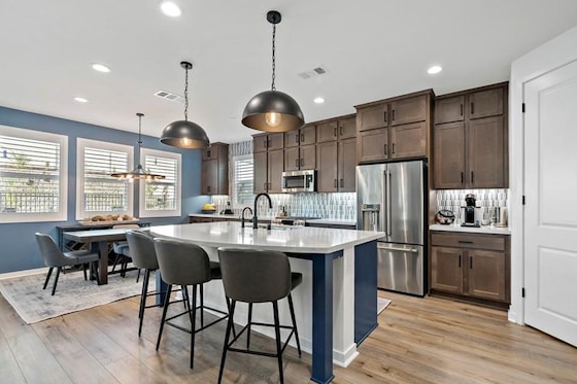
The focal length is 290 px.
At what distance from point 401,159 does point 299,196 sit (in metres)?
2.53

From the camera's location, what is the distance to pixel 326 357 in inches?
75.0

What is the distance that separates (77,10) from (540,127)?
13.5ft

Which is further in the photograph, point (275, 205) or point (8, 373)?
point (275, 205)

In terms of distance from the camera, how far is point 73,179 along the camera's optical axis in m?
5.39

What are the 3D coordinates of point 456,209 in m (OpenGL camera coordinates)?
(2.41, -0.25, -4.00)

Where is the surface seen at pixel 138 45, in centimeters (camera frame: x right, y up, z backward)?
(-141, 138, -285)

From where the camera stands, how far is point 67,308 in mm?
3345

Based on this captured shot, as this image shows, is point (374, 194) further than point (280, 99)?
Yes

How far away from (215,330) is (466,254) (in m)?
2.97

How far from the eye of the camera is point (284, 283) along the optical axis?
1.82 metres

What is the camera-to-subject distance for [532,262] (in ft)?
8.88

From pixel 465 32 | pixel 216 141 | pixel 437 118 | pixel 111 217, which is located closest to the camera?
pixel 465 32

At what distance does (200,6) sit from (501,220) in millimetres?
4053

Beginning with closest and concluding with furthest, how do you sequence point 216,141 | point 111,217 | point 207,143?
point 207,143
point 111,217
point 216,141

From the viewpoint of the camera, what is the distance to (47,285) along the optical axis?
4.22m

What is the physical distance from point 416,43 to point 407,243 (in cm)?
235

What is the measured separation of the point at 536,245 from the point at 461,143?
62.0 inches

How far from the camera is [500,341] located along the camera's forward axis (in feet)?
8.04

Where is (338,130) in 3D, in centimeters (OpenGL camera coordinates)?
(89, 107, -506)

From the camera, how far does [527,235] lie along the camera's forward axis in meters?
2.76

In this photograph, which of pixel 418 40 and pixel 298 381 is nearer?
pixel 298 381

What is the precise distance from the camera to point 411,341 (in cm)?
248
